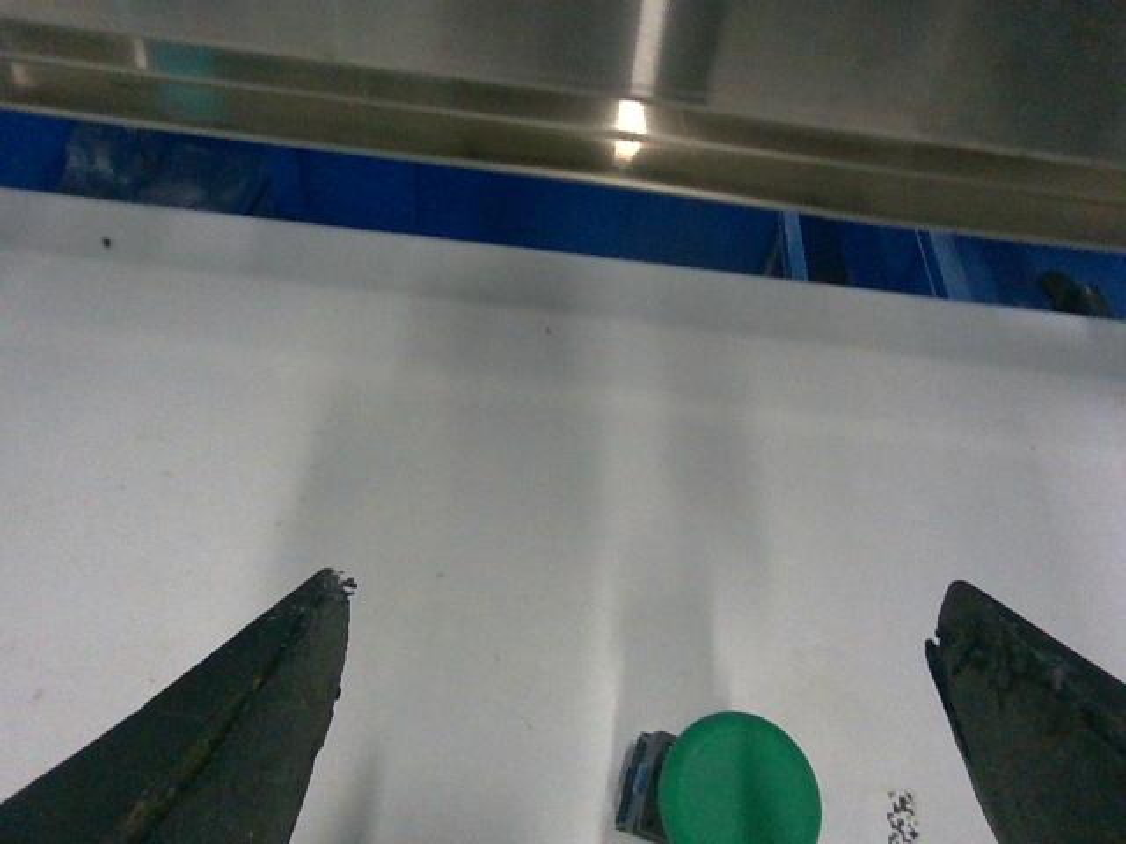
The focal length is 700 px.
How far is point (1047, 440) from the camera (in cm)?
32.8
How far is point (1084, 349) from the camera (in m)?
0.364
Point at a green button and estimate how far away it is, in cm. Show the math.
Pixel: (736, 783)
Edges: (660, 778), (815, 778)
Apparent size = 815 - 660 = 155 px
Actual size ≈ 3.8 cm
Distance = focal length · actual size / apparent size = 700 · 3.8 / 155 = 17.2 cm
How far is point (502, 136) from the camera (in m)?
0.257
